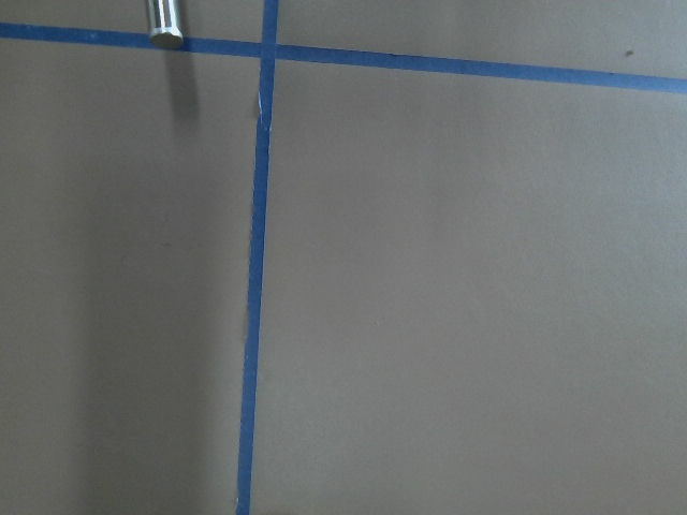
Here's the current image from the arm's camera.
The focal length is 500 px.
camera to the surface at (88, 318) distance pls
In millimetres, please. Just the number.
346

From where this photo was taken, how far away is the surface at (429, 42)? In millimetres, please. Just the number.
352

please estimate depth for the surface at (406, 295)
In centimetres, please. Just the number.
36.0

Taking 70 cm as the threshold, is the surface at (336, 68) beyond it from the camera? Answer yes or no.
no

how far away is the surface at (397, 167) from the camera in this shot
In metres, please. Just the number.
0.355

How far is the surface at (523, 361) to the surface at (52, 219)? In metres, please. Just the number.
0.350

